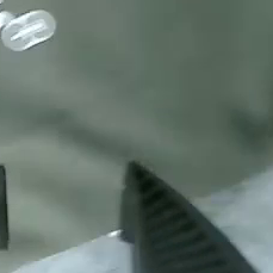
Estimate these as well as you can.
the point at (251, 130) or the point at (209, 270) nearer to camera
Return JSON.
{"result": "point at (209, 270)"}
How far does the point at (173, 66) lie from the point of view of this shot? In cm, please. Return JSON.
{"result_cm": 21.6}
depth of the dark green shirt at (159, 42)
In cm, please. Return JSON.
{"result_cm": 21.1}
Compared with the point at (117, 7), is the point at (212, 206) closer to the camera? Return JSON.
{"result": false}
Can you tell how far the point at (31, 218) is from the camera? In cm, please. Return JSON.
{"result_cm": 23.3}
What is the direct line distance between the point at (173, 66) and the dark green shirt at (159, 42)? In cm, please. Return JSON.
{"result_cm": 1.1}
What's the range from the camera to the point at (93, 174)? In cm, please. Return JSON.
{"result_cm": 22.9}
